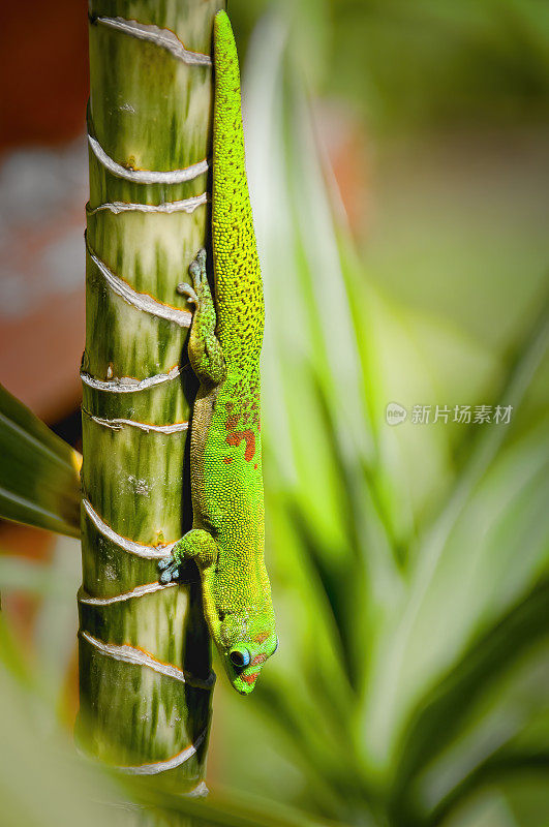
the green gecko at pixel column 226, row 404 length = 0.115 m
